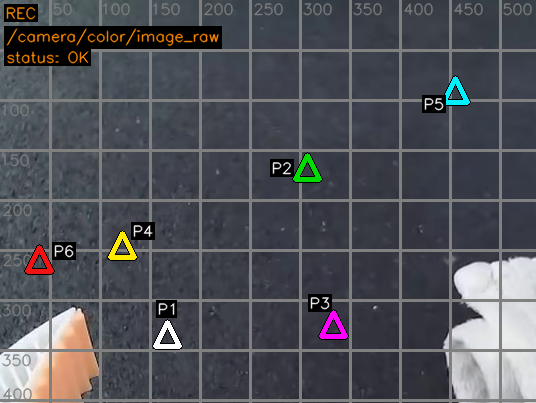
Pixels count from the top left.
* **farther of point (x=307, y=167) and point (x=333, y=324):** Point (x=307, y=167)
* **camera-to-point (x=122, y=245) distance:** 22.4 cm
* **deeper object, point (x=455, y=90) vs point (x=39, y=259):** Point (x=455, y=90)
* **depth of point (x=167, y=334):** 20.4 cm
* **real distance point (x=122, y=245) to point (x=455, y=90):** 16.4 cm
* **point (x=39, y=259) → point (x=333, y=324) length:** 11.9 cm
